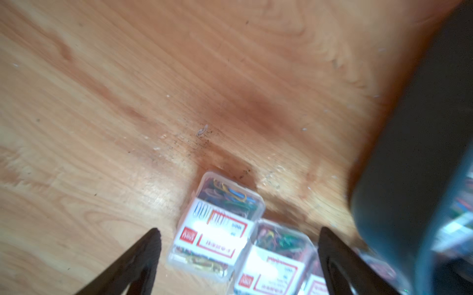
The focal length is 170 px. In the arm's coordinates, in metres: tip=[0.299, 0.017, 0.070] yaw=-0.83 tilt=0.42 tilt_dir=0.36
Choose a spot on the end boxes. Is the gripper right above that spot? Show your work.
End boxes: at (217, 225)
Where the gripper would land: (233, 214)
Gap right in the image ≈ -0.011 m
Gap up in the image ≈ -0.006 m
Image right, in the arm's axes = (cos(yaw), sin(yaw)) = (cos(-0.83), sin(-0.83)) = (0.675, -0.738)
Image up, in the arm's axes = (-sin(yaw), cos(yaw)) = (0.738, 0.675)
Move = gap right × image right + gap up × image up = -0.011 × (0.675, -0.738) + (-0.006) × (0.738, 0.675) = (-0.012, 0.004) m
New position = tip + move = (0.299, 0.017) + (-0.012, 0.004) = (0.287, 0.021) m
Distance to move = √((-0.012)² + 0.004²) = 0.013 m
Lined up (within 0.02 m)? 0.013 < 0.02, so yes
